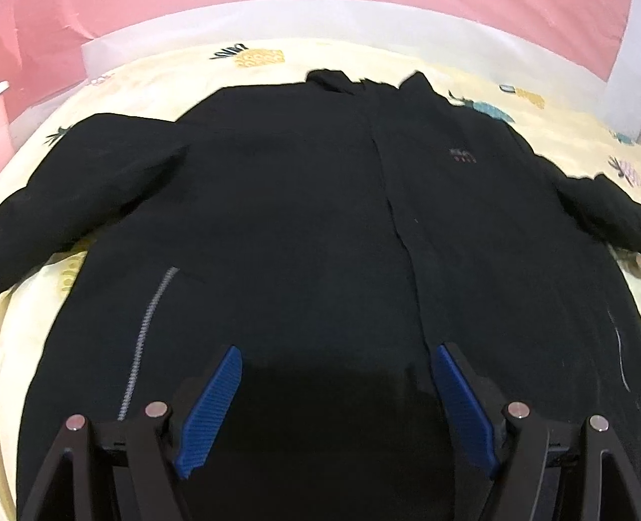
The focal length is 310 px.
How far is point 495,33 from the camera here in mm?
569

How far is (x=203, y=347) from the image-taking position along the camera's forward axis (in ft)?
0.502

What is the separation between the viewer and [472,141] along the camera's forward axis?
0.350 meters

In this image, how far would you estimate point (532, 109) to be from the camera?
1.944ft

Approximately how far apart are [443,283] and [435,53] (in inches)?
30.24

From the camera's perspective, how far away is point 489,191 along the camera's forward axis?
282 mm

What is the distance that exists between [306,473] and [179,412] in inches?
3.07

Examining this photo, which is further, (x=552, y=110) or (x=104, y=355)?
(x=552, y=110)

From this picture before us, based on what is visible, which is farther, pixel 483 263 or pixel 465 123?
pixel 465 123

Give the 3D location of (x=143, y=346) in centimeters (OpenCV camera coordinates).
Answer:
(-10.0, 4.8, 14.8)

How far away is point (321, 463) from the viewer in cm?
11.9

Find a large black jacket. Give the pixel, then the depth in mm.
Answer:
(320,220), 225 mm

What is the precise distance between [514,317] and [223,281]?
0.627 feet

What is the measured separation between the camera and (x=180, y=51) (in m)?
0.626

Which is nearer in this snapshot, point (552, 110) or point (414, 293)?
point (414, 293)

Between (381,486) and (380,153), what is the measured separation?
11.11 inches

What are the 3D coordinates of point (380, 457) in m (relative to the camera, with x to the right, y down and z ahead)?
(0.027, 0.092, 0.121)

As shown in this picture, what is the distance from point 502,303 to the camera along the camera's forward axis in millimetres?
183

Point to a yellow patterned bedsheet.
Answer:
[30,360]
